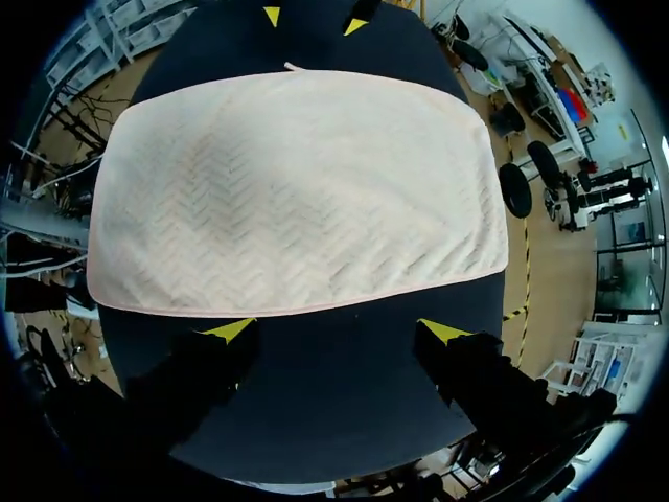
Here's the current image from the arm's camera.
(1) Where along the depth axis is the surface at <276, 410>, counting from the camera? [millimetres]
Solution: 222 mm
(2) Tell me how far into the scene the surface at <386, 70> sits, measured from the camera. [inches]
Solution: 11.6 in
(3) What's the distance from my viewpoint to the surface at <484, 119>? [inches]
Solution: 46.9 in
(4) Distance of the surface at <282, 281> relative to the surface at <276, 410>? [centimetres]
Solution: 17.7 cm
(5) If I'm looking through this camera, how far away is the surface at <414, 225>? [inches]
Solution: 10.7 in
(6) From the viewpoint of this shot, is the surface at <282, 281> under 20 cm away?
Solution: no
